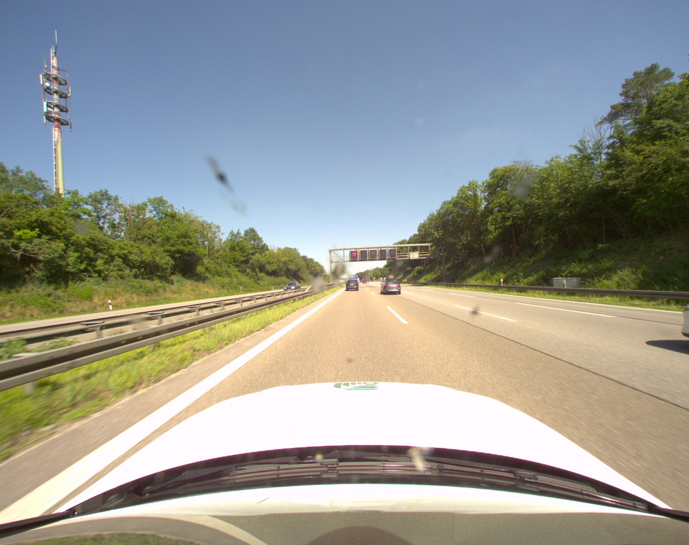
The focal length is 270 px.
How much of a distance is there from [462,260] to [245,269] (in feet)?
183

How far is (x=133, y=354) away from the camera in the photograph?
506cm

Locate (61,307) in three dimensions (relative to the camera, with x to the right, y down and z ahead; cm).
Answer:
(-2472, 302, 2465)

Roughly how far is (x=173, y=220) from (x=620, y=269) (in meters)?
61.0

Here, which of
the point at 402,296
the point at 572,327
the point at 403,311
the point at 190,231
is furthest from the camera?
the point at 190,231

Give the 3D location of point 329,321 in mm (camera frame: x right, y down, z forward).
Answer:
(-547, 1782, 10028)

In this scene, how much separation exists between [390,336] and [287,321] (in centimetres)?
456

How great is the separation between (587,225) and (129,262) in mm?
52883

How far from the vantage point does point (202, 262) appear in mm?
52148

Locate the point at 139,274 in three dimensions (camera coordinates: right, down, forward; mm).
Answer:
(-29469, 348, 40352)

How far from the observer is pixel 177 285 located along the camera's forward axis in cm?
4387

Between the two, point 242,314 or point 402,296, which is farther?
point 402,296

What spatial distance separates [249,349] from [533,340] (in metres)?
6.56

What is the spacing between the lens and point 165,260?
135 ft

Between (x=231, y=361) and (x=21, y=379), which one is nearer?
(x=21, y=379)

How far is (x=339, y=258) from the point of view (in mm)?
55295

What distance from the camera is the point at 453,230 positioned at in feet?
162

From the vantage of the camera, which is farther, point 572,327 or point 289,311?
point 289,311

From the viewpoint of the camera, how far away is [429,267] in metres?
77.8

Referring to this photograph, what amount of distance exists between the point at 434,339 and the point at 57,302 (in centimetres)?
3270

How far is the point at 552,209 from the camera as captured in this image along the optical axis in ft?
89.2

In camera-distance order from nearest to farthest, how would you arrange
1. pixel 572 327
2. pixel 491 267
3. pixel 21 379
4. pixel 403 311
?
pixel 21 379 → pixel 572 327 → pixel 403 311 → pixel 491 267

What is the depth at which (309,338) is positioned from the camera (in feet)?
23.4
